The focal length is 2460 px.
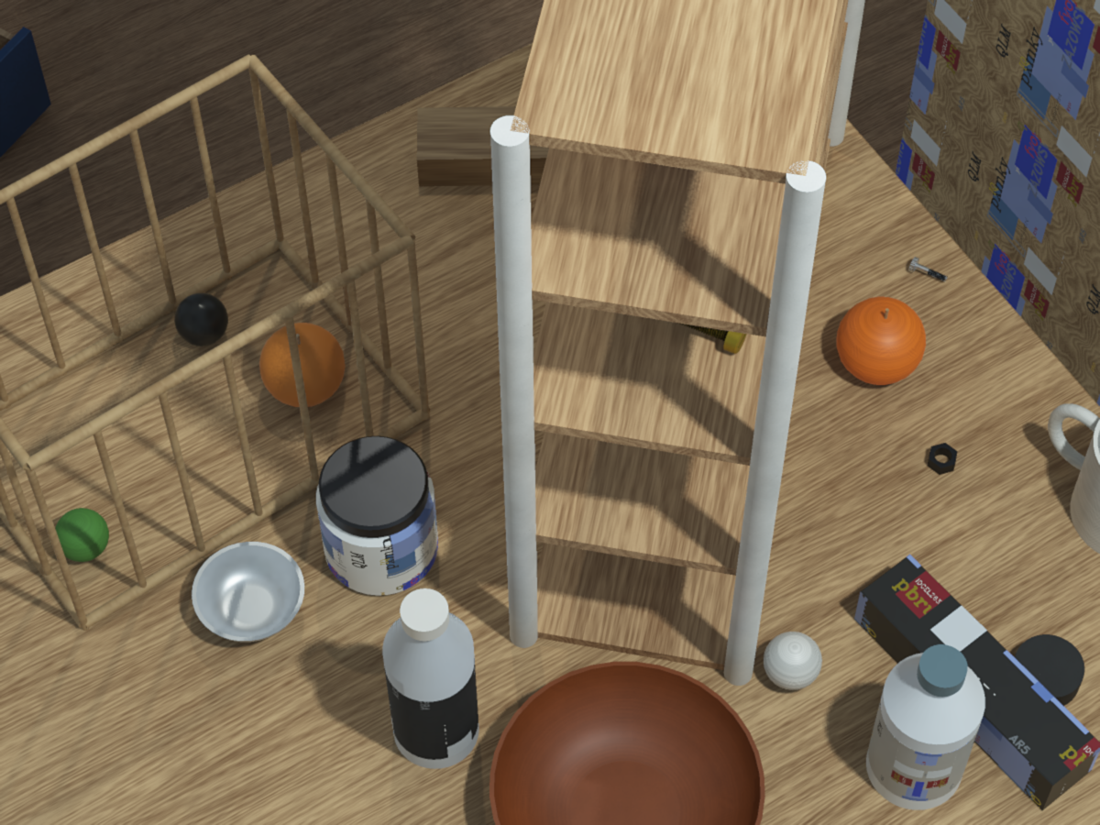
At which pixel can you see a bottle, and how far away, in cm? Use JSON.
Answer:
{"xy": [925, 728], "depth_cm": 155.2}

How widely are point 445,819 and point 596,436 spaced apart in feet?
1.054

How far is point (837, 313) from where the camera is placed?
1858 mm

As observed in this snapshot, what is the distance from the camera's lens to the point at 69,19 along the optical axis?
317.6 cm

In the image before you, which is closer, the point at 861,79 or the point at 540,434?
the point at 540,434

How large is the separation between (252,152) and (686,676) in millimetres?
1569

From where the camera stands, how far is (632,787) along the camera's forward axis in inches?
64.89

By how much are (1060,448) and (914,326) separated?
13.6 cm

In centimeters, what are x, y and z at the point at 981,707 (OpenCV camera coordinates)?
(27.4, 18.7, 156.5)

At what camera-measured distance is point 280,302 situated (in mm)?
1865

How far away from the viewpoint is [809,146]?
1.237 metres

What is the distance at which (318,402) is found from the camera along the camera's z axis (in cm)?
179.5

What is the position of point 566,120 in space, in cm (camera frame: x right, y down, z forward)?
(0.8, -14.8, 124.6)

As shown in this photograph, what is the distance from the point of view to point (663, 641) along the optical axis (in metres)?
1.701

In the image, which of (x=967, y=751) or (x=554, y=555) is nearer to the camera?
(x=967, y=751)

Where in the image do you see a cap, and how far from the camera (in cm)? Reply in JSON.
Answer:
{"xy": [1053, 665], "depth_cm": 167.9}

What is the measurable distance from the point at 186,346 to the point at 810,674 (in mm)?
533

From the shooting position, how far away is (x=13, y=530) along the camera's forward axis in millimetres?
1750
